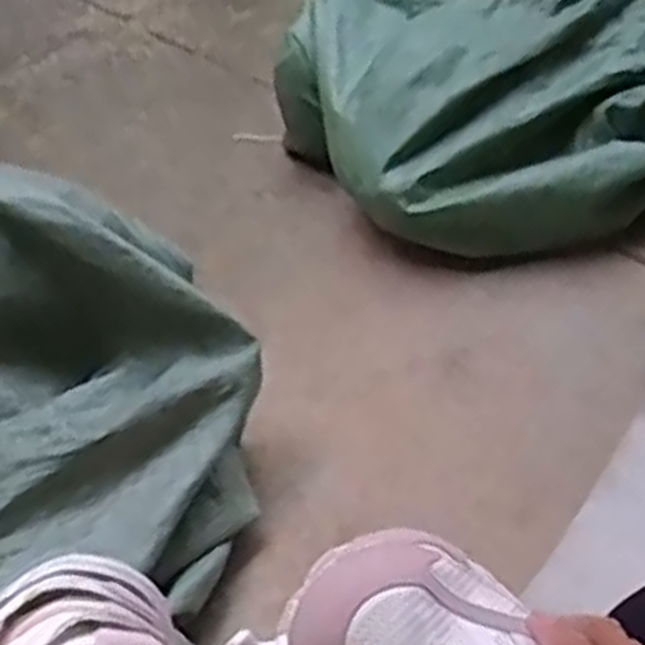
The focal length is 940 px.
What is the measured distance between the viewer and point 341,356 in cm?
130.4

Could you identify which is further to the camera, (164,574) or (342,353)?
(342,353)

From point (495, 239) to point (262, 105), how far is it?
687mm

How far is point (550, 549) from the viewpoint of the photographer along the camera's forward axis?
3.329ft

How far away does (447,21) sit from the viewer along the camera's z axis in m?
1.530

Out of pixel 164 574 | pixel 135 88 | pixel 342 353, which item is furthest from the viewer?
pixel 135 88

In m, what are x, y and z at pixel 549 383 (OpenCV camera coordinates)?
(0.295, 0.080, 1.202)

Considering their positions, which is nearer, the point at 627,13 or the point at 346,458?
the point at 346,458

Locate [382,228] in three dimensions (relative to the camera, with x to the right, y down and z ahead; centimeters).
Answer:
(9.3, -13.6, 143.5)

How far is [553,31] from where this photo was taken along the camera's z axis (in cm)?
147.7

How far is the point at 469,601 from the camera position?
46.2 centimetres

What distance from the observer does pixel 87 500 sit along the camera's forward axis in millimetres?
961

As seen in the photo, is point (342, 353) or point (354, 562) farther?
point (342, 353)

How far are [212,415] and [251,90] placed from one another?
3.466ft

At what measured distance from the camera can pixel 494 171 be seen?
141.8cm

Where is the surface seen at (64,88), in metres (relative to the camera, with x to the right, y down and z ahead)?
(-0.491, -0.441, 2.005)

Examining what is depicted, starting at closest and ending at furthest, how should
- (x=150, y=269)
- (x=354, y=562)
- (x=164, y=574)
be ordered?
(x=354, y=562)
(x=164, y=574)
(x=150, y=269)

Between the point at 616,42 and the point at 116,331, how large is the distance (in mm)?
935

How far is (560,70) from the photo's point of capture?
1.458 meters

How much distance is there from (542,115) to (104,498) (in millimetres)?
871

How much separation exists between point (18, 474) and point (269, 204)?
0.790m

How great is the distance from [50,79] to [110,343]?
1067 mm

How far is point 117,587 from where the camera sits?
30.15 inches
